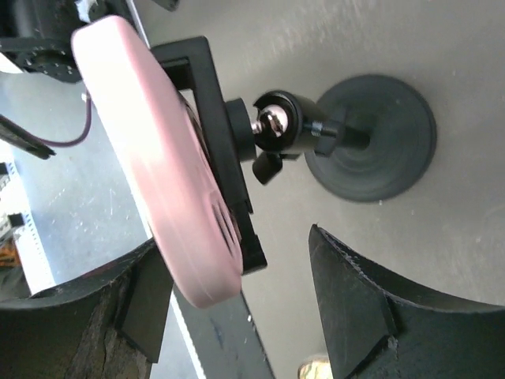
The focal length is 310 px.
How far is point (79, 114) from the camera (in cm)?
50.5
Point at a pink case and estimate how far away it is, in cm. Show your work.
Pixel: (140, 108)
Opposite edges: (101, 19), (226, 298)
Span in pixels = √((226 - 101)² + (298 - 19)²) = 306 px
Physical span ≈ 6.9 cm
Distance = focal length × physical span / span in pixels = 310 × 6.9 / 306 = 7.0 cm
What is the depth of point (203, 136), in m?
0.116
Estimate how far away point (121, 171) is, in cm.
46.4
